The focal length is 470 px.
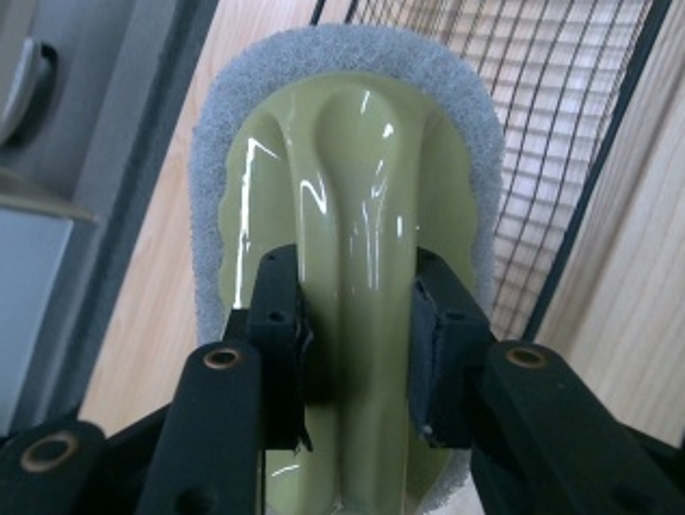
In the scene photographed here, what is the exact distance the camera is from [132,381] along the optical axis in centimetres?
41.4

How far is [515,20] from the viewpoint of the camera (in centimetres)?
30.3

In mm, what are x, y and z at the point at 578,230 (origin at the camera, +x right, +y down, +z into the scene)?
(130, -15, 274)

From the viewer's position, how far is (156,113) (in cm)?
127.9

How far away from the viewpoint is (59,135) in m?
1.49

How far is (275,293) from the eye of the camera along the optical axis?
0.08 m

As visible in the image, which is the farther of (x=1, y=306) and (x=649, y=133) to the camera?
(x=1, y=306)

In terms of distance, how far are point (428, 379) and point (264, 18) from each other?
386 millimetres

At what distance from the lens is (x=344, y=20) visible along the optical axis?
35.2 centimetres

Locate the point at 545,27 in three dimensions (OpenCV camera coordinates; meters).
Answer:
(0.122, -0.140, 0.295)

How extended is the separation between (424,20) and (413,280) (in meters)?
0.29

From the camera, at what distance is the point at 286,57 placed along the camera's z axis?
10.3 centimetres

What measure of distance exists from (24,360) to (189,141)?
123.0 cm

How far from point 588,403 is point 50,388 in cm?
164.8

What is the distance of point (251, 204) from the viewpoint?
0.10 meters

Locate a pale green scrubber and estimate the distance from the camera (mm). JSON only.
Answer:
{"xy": [351, 215], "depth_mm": 87}

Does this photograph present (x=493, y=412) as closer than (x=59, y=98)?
Yes
